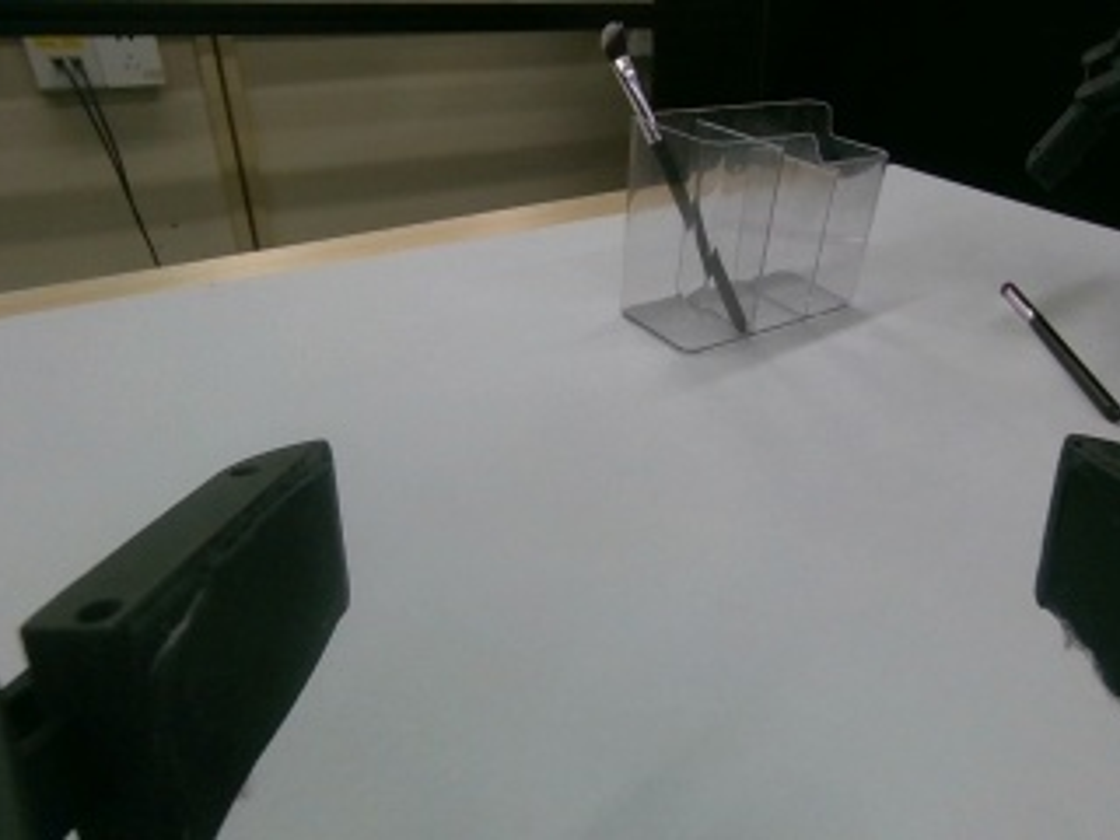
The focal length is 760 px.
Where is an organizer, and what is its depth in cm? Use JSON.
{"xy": [778, 183], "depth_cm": 34.6}
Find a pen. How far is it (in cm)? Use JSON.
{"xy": [1016, 295], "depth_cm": 44.9}
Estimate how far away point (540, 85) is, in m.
1.648
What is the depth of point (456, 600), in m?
0.229
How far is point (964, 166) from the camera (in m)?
1.147
